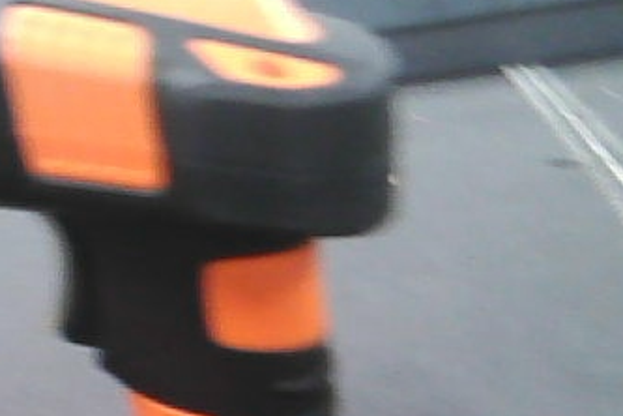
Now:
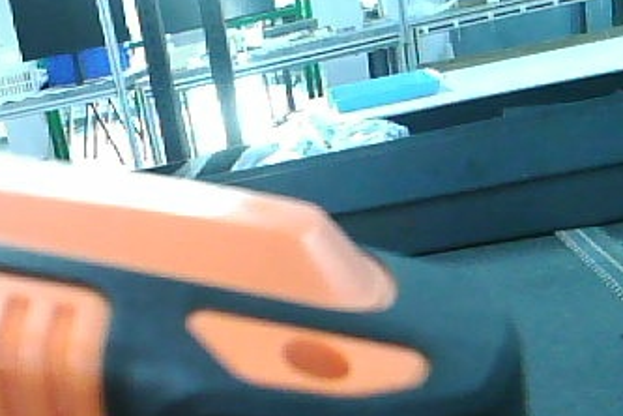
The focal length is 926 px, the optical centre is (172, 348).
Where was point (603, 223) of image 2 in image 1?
[548, 63]
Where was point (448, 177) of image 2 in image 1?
[409, 8]
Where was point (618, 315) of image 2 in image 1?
[546, 145]
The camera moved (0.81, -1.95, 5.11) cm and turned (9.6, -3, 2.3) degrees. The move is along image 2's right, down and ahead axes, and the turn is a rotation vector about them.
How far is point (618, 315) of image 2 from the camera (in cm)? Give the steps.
Match in image 1: (546, 145)
Lens distortion: small
Without the rotation = (546, 145) rotated by (-9.6, 3, -2.3) degrees = (589, 285)
Parallax in y = 285 - 315 = -30 px
Pixels from centre = 285 - 348 = -63 px
Depth = (focal length * move down - pixels from centre * move ahead) / parallax = (926 * (-1.95) - (-63) * 5.11) / (-30) = (-1805.7 - (-321.93)) / (-30) = -1483.77 / (-30) = 49.5 cm
